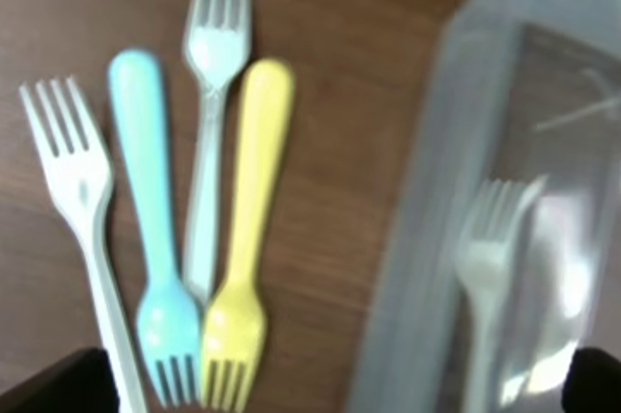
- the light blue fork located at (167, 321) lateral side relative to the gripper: left
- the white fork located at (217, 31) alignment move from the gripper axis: 2.4 inches left / 0.8 inches up
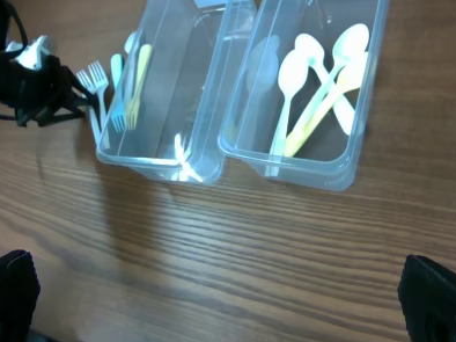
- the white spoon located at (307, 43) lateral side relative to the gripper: right
